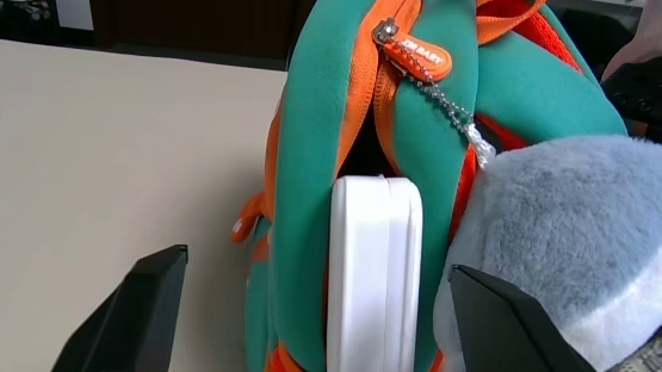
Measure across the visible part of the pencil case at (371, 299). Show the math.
Real span ≈ 3.0 cm
Opposite edges: (329, 297), (418, 302)
Span in pixels = sqrt((418 - 329)^2 + (302 - 297)^2) = 89 px
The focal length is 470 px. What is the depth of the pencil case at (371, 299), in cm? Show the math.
Distance from the camera = focal length * real span / span in pixels = 470 * 3.0 / 89 = 15.8 cm
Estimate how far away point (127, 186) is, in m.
0.436
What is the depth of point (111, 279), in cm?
36.9
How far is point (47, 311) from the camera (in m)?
0.347
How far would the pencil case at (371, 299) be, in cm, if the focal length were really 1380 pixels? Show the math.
Distance from the camera = focal length * real span / span in pixels = 1380 * 3.0 / 89 = 46.5 cm
